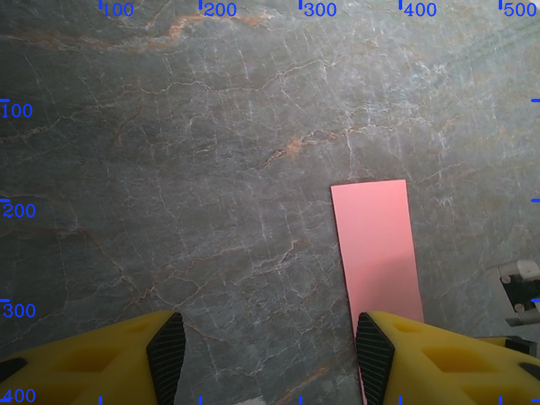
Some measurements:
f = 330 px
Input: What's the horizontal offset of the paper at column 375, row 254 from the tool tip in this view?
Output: right by 9.2 centimetres
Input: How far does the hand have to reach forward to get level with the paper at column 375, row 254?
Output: 17.3 centimetres
